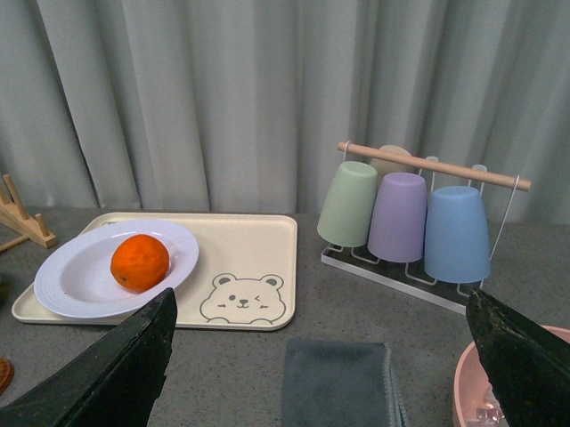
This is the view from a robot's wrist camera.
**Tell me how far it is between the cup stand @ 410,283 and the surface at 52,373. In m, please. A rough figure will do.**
Roughly 0.47 m.

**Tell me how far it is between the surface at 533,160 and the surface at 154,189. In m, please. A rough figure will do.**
Roughly 0.72 m.

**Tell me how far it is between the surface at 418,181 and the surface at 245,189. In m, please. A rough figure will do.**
Roughly 0.35 m.

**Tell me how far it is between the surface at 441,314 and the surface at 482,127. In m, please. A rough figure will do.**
Roughly 0.36 m.

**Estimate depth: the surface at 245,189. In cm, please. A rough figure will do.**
Roughly 69 cm from the viewpoint.

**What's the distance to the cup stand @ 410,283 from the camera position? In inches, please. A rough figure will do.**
Close to 21 in.

